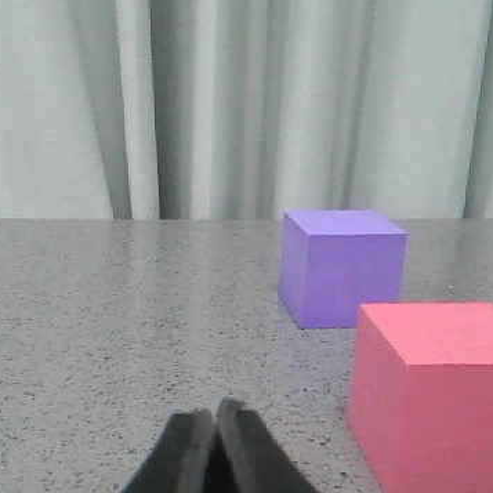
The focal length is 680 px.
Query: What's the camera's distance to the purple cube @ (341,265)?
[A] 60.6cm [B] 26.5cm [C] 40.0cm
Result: [C] 40.0cm
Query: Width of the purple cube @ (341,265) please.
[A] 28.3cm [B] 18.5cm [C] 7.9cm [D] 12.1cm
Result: [C] 7.9cm
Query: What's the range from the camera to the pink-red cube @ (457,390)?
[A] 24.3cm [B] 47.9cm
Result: [A] 24.3cm
